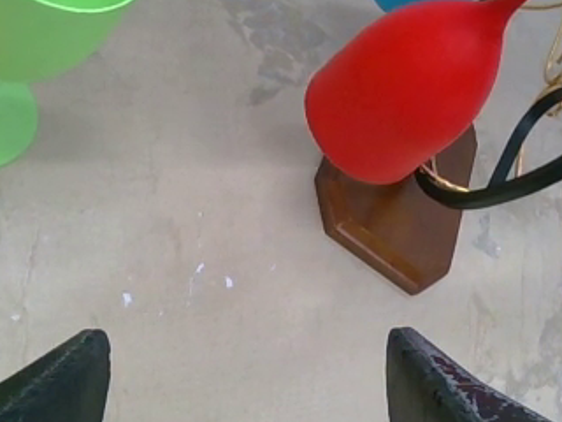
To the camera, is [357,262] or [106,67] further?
[357,262]

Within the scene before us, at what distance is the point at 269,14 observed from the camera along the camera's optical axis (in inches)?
21.59

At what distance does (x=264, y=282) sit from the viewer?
46.0 cm

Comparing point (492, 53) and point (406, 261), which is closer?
point (492, 53)

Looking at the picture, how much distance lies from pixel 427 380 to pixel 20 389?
0.064m

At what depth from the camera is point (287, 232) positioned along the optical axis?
0.485 meters

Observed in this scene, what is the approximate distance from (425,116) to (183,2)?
23.4 cm

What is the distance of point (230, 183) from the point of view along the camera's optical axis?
0.471 meters

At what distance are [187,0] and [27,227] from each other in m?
0.217

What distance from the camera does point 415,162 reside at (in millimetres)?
384

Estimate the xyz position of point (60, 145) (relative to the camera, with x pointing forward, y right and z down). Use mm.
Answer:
(410, -132, -39)

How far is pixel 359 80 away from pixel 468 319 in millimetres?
283

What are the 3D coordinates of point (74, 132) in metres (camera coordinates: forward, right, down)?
(0.418, -0.126, -0.047)

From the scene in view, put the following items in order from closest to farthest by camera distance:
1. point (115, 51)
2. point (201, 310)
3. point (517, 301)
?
point (201, 310) < point (115, 51) < point (517, 301)

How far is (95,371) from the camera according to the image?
0.136m

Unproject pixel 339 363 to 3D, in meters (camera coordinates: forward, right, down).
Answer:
(0.472, 0.041, 0.106)

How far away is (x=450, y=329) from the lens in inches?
21.46

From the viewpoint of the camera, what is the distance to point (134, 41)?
1.530 ft

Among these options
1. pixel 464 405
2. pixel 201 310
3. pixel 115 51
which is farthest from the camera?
pixel 115 51

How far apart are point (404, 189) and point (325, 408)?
0.190 m

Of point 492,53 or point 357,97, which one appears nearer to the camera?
point 492,53

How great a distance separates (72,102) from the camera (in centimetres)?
42.4

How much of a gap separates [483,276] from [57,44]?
0.430 metres
